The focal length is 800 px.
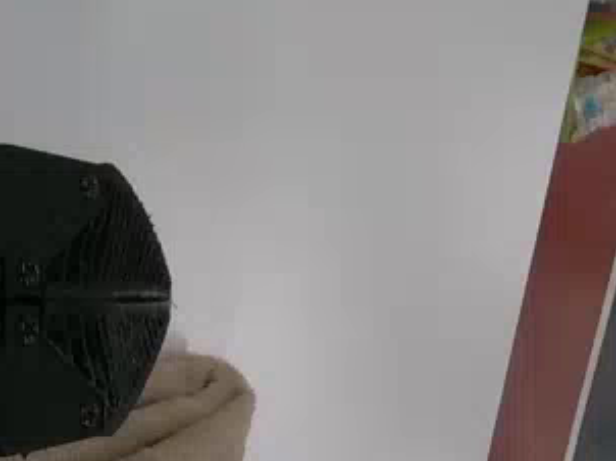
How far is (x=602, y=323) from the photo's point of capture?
323.9cm

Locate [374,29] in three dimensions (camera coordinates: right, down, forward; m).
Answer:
(0.031, -0.091, 0.372)

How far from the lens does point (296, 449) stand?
43.5cm

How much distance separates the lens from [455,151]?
1.482 ft

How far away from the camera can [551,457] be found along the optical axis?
3.317 meters

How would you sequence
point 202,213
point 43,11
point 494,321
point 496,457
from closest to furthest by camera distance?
1. point 43,11
2. point 202,213
3. point 494,321
4. point 496,457

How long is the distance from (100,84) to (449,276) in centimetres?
26.9

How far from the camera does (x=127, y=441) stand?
31.8 centimetres

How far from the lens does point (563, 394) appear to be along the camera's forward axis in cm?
316.0

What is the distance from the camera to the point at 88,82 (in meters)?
0.283

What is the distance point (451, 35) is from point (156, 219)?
189 millimetres

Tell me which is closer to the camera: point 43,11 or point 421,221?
point 43,11

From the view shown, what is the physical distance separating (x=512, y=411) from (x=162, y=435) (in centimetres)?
267.5

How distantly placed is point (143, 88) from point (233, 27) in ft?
0.144

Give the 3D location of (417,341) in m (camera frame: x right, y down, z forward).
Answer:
(0.068, 0.069, 0.489)

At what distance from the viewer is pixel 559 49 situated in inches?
19.64

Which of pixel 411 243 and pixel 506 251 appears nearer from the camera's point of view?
pixel 411 243

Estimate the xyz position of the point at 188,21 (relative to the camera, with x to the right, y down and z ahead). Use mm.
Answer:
(-41, -74, 302)

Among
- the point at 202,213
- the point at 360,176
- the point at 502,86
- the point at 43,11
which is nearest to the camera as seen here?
the point at 43,11

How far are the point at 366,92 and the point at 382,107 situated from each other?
0.015m

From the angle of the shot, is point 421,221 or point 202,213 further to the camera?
point 421,221

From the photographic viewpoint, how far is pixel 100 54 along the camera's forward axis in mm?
283

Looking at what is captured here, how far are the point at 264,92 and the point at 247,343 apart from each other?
116 millimetres
